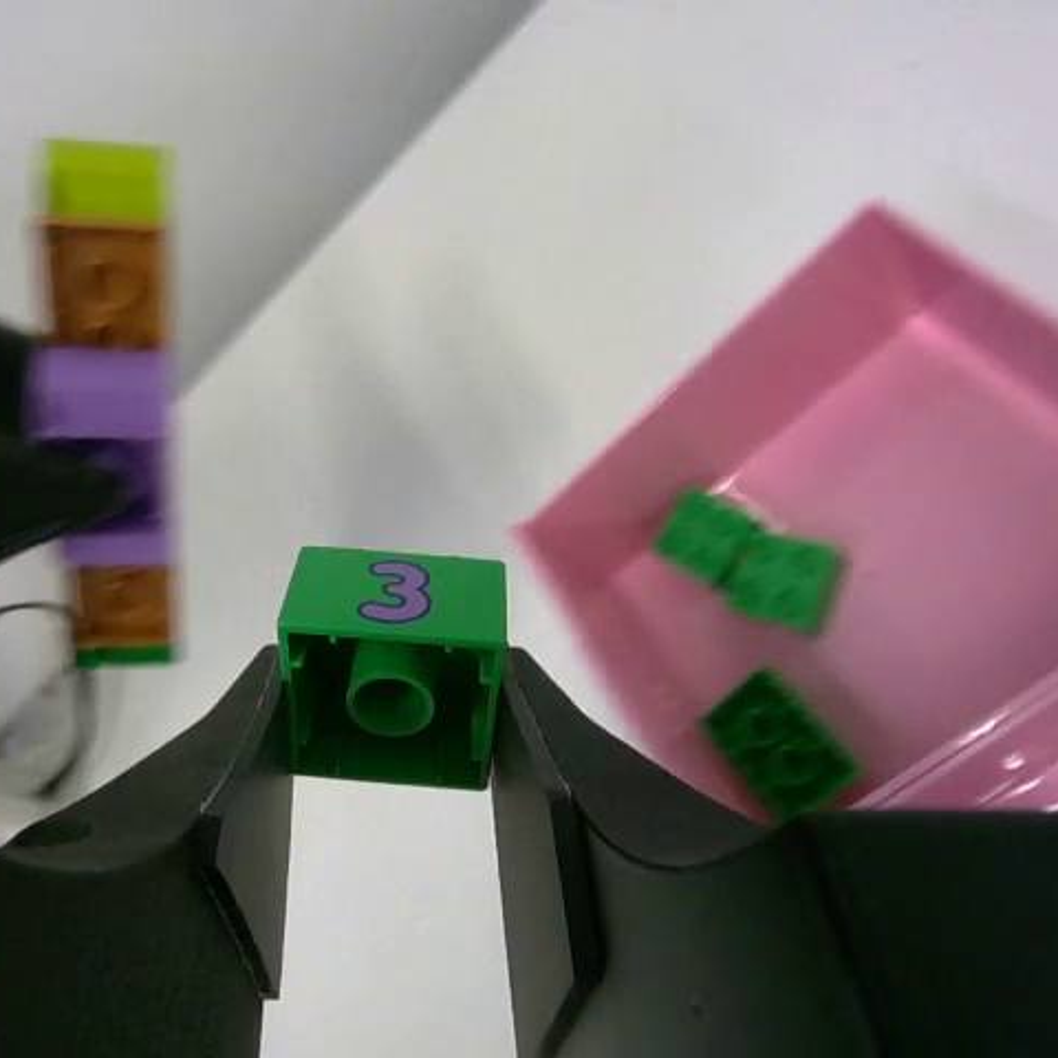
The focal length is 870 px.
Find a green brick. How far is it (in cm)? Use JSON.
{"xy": [391, 640], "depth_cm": 11.9}
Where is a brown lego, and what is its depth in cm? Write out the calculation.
Position in the image: (102, 270)
Edge pixels: (108, 228), (108, 347)
Size in the image = 347 − 228 = 119 px
True size ≈ 3.0 cm
Depth = focal length × true size ÷ size in the image = 870 × 3.0 ÷ 119 = 21.9 cm
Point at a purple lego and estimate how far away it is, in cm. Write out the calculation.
Position in the image: (89, 395)
Edge pixels: (29, 394), (166, 394)
Size in the image = 166 − 29 = 137 px
True size ≈ 3.4 cm
Depth = focal length × true size ÷ size in the image = 870 × 3.4 ÷ 137 = 21.6 cm
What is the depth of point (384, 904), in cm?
39.9
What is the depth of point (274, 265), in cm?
73.0
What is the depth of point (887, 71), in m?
0.371
